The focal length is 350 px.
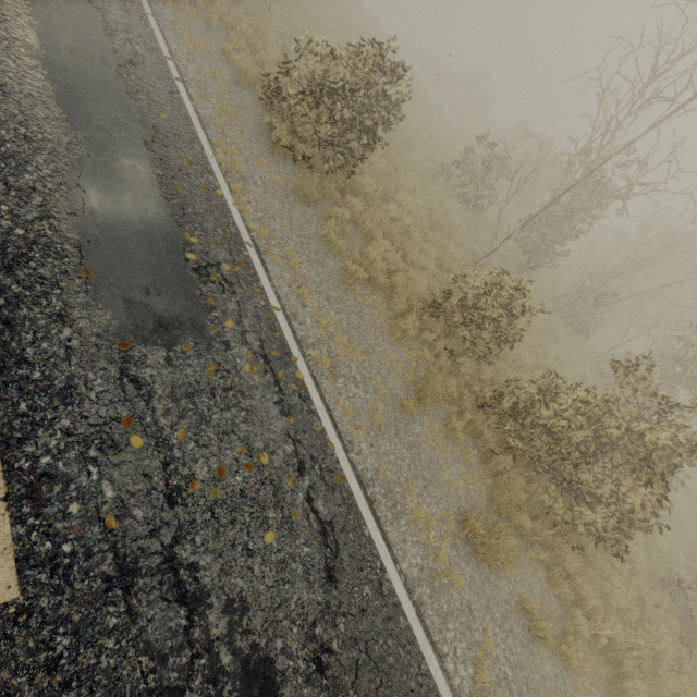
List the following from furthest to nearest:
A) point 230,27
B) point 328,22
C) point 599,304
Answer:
point 328,22
point 599,304
point 230,27

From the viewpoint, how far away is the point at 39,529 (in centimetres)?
300

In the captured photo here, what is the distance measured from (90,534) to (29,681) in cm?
97

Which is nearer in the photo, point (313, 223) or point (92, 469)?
point (92, 469)

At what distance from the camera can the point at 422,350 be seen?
7977mm

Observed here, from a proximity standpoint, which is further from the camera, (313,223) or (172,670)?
(313,223)

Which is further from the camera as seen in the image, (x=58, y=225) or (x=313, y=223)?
(x=313, y=223)

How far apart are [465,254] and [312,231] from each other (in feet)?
20.6

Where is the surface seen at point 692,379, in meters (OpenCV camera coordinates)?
(10.71, 0.97, 10.86)

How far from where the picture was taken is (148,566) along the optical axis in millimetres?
3289

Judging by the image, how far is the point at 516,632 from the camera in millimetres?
5648

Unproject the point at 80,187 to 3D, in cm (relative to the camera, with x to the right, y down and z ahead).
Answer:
(-379, -227, 491)

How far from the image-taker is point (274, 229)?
736 cm

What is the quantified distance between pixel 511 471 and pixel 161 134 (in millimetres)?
9636

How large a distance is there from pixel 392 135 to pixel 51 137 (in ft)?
40.0

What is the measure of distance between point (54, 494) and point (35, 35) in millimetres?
7638

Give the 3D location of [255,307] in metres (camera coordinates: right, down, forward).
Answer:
(-1.53, -0.67, 5.73)

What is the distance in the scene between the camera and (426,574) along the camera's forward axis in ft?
17.2

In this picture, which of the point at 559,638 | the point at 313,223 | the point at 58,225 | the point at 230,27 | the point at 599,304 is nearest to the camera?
the point at 58,225

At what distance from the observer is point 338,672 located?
3766 mm

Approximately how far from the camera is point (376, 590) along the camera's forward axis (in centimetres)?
450
